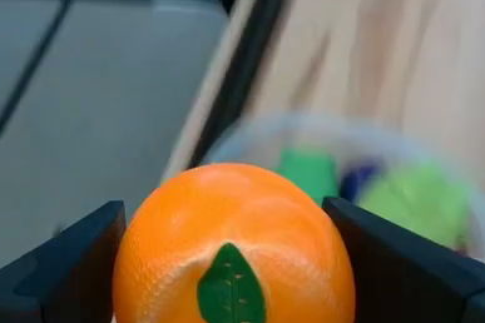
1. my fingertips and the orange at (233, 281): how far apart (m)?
approx. 0.037 m
